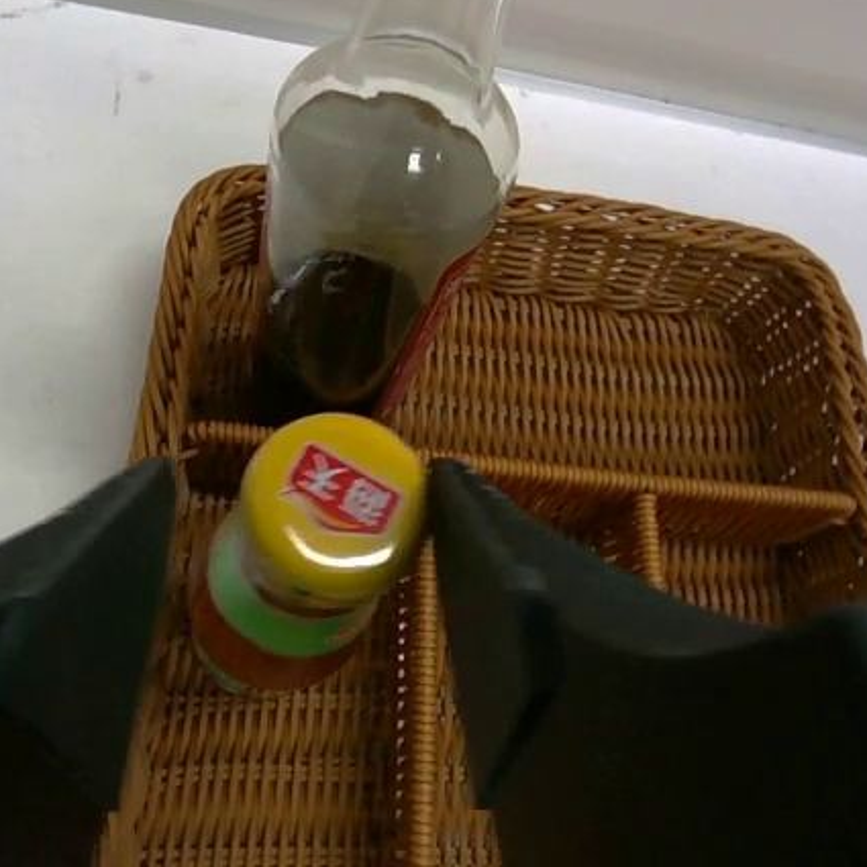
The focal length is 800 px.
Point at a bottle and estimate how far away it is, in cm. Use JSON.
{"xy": [394, 141], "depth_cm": 18.9}
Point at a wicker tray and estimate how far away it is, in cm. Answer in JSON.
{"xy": [649, 372], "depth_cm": 37.4}
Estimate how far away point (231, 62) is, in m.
0.44
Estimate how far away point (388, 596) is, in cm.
31.3
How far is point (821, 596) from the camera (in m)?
0.32
